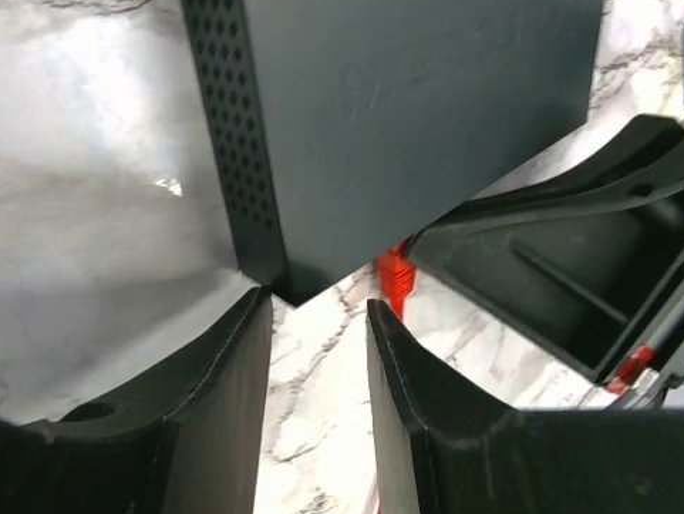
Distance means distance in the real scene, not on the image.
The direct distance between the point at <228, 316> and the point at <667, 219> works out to 15.0 centimeters.
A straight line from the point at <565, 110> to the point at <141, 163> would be 15.8 centimeters long.
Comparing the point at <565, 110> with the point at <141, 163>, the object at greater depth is the point at <565, 110>.
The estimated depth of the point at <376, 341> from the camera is 11.5 centimeters.
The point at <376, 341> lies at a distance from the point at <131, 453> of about 6.7 centimeters.
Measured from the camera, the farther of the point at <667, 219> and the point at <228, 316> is the point at <667, 219>.
